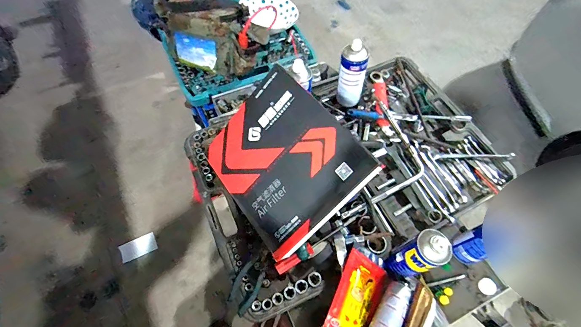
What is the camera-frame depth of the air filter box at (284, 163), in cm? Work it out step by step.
Edge pixels: (233, 113), (332, 216)
True size parallel to the image plane ≈ 28.3 cm
Apparent size = sqrt((332 - 233)^2 + (216 - 113)^2) = 143 px
Focal length ≈ 290 px
Distance = focal length * true size / apparent size = 290 * 28.3 / 143 = 57.4 cm
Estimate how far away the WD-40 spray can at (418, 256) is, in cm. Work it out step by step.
Edge pixels: (390, 274), (446, 236)
True size parallel to the image plane ≈ 12.9 cm
Apparent size = sqrt((446 - 390)^2 + (274 - 236)^2) = 68 px
Distance = focal length * true size / apparent size = 290 * 12.9 / 68 = 55.0 cm
